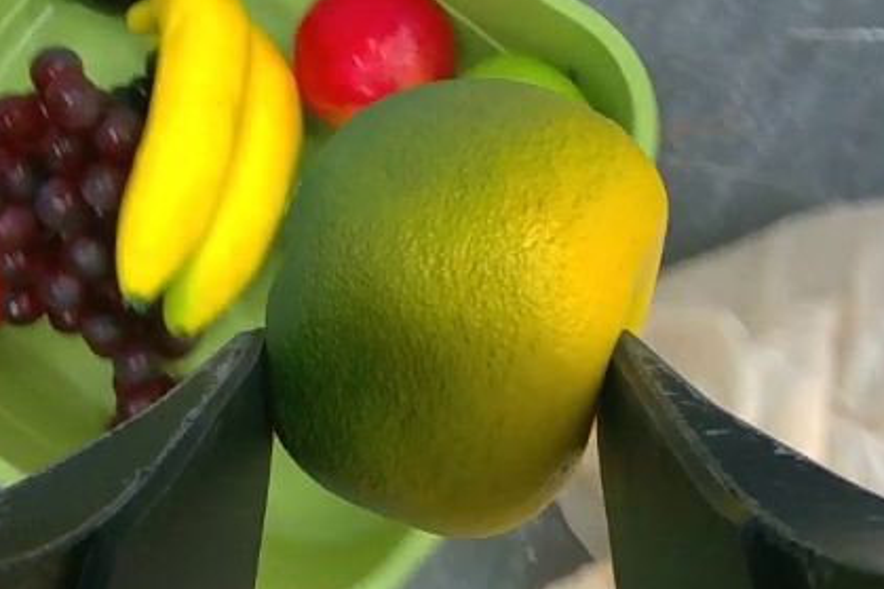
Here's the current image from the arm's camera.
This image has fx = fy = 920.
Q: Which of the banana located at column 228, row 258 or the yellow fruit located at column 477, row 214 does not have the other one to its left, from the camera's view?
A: The banana
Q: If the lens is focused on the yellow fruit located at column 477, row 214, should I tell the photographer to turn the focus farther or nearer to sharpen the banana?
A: Farther
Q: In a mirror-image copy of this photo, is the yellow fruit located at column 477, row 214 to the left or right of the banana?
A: Left
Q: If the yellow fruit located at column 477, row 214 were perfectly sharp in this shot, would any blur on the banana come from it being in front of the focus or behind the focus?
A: Behind the focus
